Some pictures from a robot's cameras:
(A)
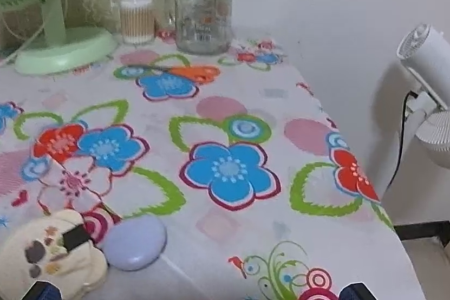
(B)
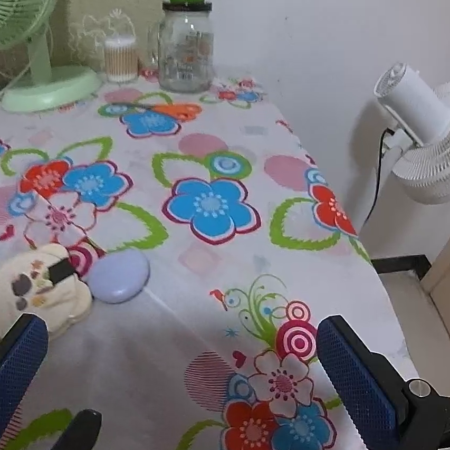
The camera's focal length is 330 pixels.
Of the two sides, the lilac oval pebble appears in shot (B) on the left.
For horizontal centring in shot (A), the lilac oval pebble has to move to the right.
